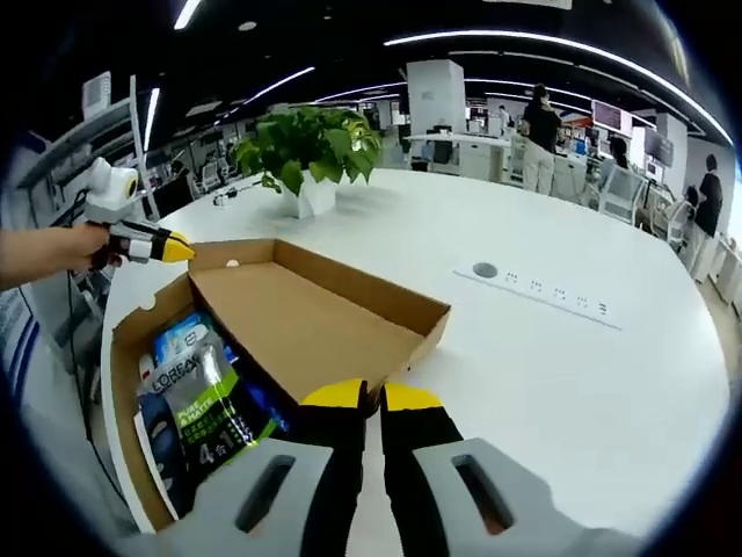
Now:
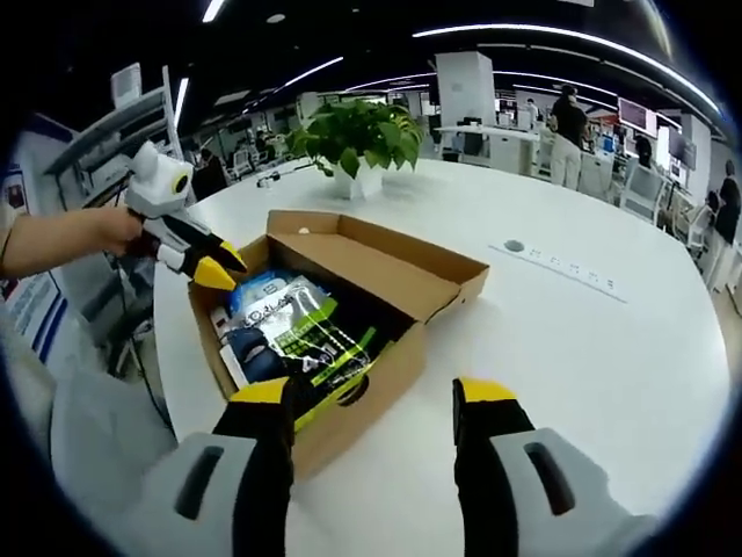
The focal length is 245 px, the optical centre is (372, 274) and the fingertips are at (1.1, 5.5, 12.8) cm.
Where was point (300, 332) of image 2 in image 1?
[200, 410]
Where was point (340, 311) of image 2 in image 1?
[239, 389]
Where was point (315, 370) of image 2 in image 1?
[211, 464]
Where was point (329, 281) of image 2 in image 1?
[235, 343]
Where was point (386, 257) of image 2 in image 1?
[328, 294]
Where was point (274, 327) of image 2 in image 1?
[178, 399]
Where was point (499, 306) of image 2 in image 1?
[464, 353]
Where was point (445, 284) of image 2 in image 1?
[397, 334]
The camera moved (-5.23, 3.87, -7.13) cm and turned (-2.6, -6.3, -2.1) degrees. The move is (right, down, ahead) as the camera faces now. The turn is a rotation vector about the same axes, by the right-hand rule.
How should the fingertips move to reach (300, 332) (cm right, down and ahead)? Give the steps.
Same point in image 1: (200, 410)
Lens distortion: too large to triangulate
Depth by eye ≈ 22.3 cm
Right of the camera ≈ -6.9 cm
Down from the camera ≈ 5.5 cm
From the fingertips = (right, down, depth) − fingertips = (-6.9, 5.5, 22.3) − (1.1, 5.5, 12.8) = (-8.0, 0.0, 9.5) cm
Would closing now pinch that exact spot? no
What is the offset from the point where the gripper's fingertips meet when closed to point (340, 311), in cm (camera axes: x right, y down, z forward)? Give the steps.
Same point in image 1: (239, 389)
Lens distortion: too large to triangulate
Depth by eye ≈ 23.6 cm
Right of the camera = (x − centre x) × depth / focal length = (340 − 372) × 23.6 / 245 = -3.1 cm
Down from the camera = (y − centre y) × depth / focal length = (311 − 274) × 23.6 / 245 = 3.6 cm
From the fingertips = (right, down, depth) − fingertips = (-3.1, 3.6, 23.6) − (1.1, 5.5, 12.8) = (-4.2, -1.9, 10.8) cm
Would closing now pinch that exact spot? no
